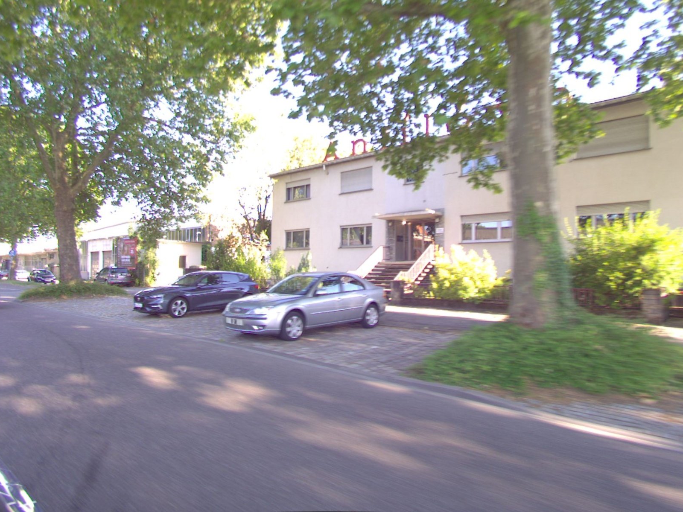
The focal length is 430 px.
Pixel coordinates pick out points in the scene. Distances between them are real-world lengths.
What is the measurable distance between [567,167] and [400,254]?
30.2 feet

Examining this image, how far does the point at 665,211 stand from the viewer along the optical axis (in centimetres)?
1573

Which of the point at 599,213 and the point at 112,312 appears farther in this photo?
the point at 599,213

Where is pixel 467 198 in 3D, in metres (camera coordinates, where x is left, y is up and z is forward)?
(-6.04, 2.68, 20.64)

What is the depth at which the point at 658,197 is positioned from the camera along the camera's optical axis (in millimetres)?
15865

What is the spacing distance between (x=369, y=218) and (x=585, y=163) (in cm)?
1088

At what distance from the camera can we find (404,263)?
21268mm

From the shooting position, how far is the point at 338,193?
85.4ft

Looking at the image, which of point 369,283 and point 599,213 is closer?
point 369,283

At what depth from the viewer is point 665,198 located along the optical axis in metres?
15.7

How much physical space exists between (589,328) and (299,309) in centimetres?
536

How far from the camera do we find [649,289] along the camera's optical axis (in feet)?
38.8

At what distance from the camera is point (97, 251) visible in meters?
65.5

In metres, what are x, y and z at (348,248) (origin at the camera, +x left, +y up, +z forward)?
(-0.40, 0.46, 25.34)

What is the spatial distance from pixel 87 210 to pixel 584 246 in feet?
91.3

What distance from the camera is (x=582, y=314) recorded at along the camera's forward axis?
6673 mm

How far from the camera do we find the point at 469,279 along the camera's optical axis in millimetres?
14797

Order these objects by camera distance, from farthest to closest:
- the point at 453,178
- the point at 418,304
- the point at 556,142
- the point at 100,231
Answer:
the point at 100,231 > the point at 453,178 > the point at 418,304 > the point at 556,142

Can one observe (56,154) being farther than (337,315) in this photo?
Yes

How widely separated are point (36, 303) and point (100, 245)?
52.6m

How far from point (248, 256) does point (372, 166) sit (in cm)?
868

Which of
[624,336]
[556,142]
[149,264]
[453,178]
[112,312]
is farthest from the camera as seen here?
[149,264]

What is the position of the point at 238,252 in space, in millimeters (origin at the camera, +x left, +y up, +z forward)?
(5834, 172, 23921)
